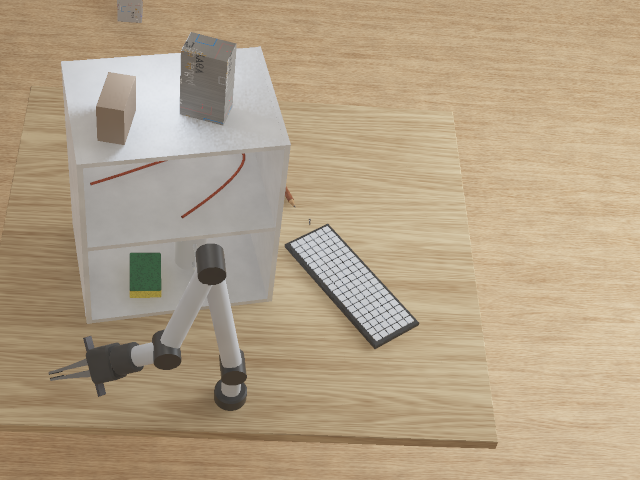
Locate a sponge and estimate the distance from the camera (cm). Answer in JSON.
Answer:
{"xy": [145, 275], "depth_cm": 279.6}

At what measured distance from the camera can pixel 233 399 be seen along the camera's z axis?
2.61 meters

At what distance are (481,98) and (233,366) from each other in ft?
6.95

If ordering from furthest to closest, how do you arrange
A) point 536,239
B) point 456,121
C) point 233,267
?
point 456,121, point 536,239, point 233,267

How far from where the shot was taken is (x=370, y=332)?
278.9cm

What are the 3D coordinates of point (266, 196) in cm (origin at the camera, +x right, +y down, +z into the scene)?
(-11.8, -9.6, 270.0)

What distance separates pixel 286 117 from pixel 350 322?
2.258ft

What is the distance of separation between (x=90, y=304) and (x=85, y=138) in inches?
17.56

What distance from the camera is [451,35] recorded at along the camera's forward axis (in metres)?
4.57

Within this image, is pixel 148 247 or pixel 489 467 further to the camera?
pixel 489 467

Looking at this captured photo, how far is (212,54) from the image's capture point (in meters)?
2.36

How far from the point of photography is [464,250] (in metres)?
3.01

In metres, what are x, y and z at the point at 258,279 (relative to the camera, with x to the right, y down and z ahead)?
(-0.144, 0.092, 2.864)

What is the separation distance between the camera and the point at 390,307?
2.84 m

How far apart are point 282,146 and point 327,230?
0.56 meters

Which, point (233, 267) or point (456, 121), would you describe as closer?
point (233, 267)

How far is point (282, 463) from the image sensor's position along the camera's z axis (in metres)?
3.30

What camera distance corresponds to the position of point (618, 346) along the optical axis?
3.68 metres
